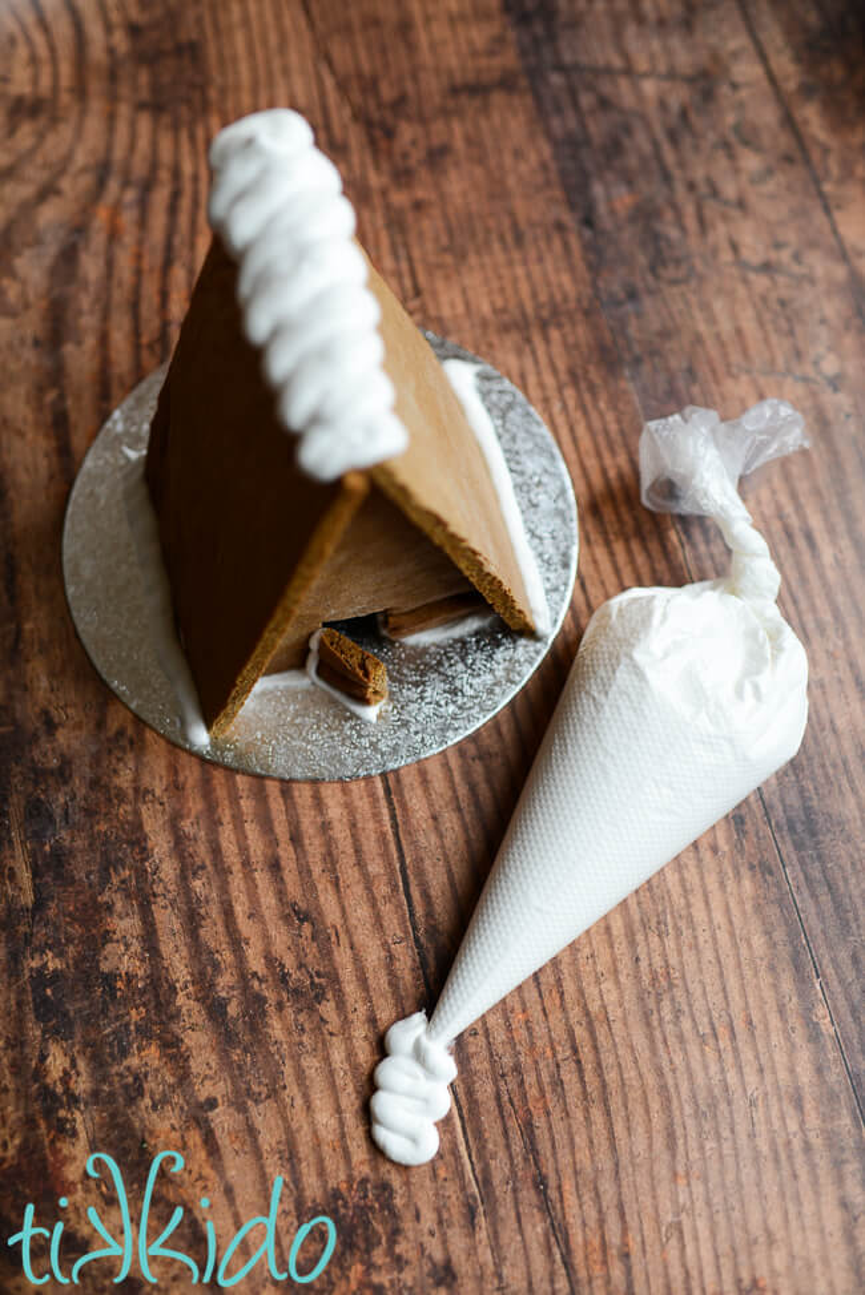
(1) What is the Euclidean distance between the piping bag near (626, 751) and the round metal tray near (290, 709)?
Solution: about 11.7 cm
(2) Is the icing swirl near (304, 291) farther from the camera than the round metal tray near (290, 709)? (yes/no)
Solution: no
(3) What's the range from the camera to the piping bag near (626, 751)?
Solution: about 51.4 cm
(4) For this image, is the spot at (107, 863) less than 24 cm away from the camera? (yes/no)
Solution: no
